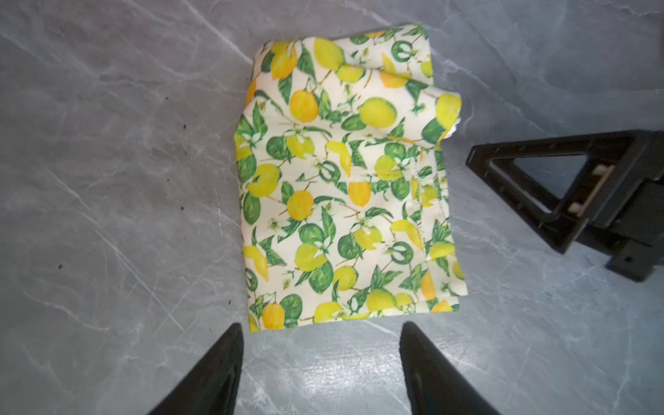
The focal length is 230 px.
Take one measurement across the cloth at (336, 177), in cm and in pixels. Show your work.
True size ≈ 18.4 cm
Edge pixels: (240, 186), (444, 168)
Apparent size = √((444 − 240)² + (186 − 168)²) = 205 px
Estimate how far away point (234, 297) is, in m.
0.215
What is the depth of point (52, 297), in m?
0.209
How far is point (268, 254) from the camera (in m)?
0.191
